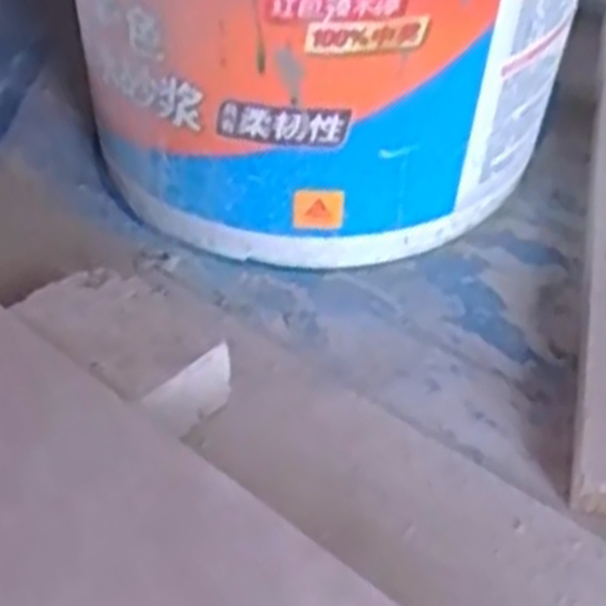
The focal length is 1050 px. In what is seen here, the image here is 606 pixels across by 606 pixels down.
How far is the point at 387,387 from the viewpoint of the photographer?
55.5cm

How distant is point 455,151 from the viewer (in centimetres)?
58.9

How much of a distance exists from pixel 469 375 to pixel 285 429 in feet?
0.346

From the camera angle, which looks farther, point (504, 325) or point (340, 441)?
point (504, 325)

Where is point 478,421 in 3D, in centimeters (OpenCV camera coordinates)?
(8.8, 6.0, 53.9)

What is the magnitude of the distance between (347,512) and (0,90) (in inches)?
16.96

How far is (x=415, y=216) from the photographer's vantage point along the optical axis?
1.991 ft

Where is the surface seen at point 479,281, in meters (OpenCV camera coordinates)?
(0.098, -0.011, 0.609)

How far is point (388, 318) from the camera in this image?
59.0cm

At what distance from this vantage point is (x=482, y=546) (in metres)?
0.476

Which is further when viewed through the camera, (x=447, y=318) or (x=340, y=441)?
(x=447, y=318)

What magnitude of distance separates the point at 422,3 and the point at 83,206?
0.252 m

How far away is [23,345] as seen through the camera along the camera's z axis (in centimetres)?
48.5

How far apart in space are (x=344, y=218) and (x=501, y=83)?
105mm

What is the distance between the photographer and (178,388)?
48.8 cm

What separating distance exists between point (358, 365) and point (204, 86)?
0.165 m

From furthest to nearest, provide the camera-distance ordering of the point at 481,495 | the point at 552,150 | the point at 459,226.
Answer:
the point at 552,150 → the point at 459,226 → the point at 481,495

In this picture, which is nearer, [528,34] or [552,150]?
[528,34]

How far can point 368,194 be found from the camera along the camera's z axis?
58.6 cm

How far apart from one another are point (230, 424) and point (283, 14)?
0.197 meters

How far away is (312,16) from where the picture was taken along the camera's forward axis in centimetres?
50.6

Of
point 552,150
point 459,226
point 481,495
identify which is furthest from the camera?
point 552,150

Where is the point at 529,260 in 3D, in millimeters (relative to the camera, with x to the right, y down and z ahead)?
(128, -23, 624)
